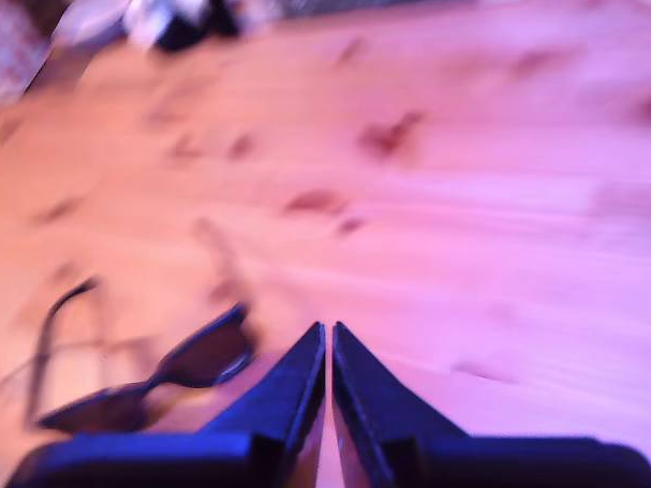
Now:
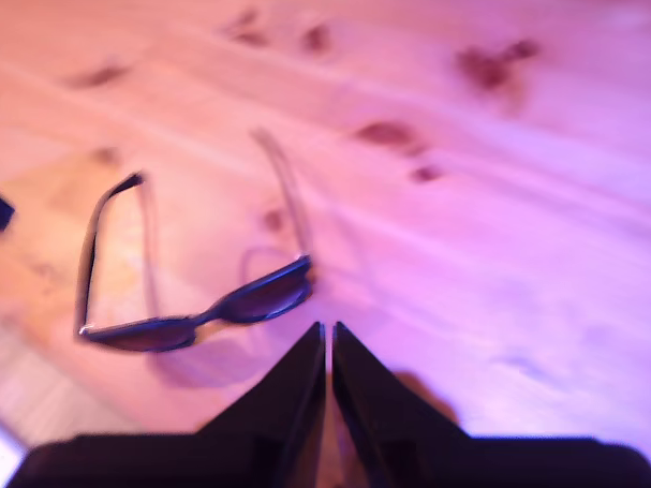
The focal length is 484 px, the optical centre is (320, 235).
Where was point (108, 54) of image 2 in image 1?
[66, 189]
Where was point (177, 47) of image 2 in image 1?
[127, 172]
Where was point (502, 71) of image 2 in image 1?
[398, 137]
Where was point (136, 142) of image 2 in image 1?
[91, 253]
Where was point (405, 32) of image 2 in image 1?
[317, 124]
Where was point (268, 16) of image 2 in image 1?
[202, 136]
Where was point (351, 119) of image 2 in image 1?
[280, 196]
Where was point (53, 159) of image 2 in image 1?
[13, 284]
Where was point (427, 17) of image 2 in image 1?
[332, 111]
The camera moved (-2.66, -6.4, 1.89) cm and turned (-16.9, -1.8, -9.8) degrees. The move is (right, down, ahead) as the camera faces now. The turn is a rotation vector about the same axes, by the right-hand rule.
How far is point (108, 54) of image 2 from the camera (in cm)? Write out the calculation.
Same point in image 1: (66, 189)
Lens distortion: small
Without the rotation = (66, 189) rotated by (16.9, 1.8, 9.8) degrees = (89, -7)
Disparity in y = -7 - 54 = -61 px
Pixels from centre = -7 - 235 = -242 px
Depth = (focal length * move down - pixels from centre * move ahead) / disparity = (484 * (-6.4) - (-242) * 1.89) / (-61) = (-3097.6 - (-457.38)) / (-61) = -2640.22 / (-61) = 43.3 cm
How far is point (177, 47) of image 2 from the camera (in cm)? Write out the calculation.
Same point in image 1: (127, 172)
Lens distortion: small
Without the rotation = (127, 172) rotated by (16.9, 1.8, 9.8) degrees = (154, -16)
Disparity in y = -16 - 47 = -63 px
Pixels from centre = -16 - 235 = -251 px
Depth = (focal length * move down - pixels from centre * move ahead) / disparity = (484 * (-6.4) - (-251) * 1.89) / (-63) = (-3097.6 - (-474.39)) / (-63) = -2623.21 / (-63) = 41.6 cm
